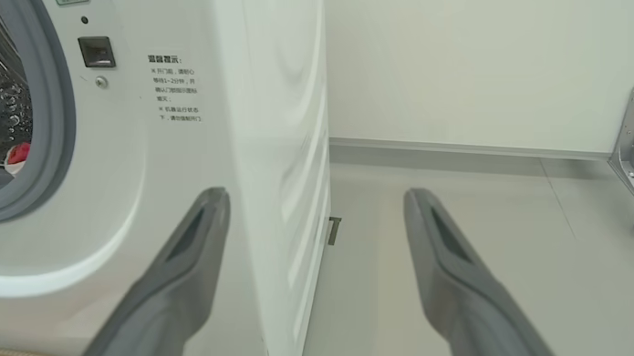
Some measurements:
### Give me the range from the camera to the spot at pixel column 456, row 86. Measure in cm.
86.4

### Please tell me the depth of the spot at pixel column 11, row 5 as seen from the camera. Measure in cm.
27.0

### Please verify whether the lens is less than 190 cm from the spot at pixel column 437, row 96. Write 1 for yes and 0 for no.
1

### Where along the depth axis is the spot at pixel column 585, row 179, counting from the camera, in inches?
37.4

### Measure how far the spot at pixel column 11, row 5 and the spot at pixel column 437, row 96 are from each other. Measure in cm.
74.8

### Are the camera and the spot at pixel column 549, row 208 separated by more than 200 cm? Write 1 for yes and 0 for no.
0

